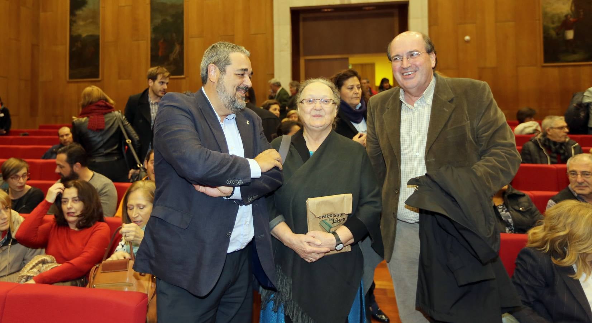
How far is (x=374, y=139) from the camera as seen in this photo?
2.14 m

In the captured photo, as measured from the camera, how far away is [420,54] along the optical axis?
1.88 metres

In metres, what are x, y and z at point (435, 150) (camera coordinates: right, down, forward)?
(0.57, -0.04, 1.85)

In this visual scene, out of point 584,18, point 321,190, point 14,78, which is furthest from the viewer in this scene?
point 14,78

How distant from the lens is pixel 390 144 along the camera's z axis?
200cm

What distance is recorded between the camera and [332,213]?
1.89m

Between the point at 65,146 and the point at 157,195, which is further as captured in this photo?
the point at 65,146

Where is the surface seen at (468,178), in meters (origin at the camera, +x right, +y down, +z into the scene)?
(0.62, 0.06, 1.63)

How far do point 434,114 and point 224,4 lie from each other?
944cm

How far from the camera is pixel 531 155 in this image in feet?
16.1

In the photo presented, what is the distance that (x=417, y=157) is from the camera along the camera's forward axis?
192 cm

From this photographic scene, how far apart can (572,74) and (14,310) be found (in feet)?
34.7

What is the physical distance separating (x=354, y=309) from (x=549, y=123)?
3.93 meters

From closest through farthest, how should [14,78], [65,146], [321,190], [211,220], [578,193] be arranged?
1. [211,220]
2. [321,190]
3. [578,193]
4. [65,146]
5. [14,78]

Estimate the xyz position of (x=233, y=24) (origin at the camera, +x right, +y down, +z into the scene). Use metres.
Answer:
(-1.43, -3.13, 10.41)

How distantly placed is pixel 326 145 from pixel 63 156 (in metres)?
2.55

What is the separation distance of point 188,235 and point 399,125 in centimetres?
101

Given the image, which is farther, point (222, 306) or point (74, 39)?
point (74, 39)

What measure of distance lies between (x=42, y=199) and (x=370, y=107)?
304 centimetres

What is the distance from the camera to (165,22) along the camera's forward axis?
414 inches

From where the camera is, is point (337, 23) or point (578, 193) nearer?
point (578, 193)

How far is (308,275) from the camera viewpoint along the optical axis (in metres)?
1.91

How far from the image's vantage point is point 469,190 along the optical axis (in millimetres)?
1603
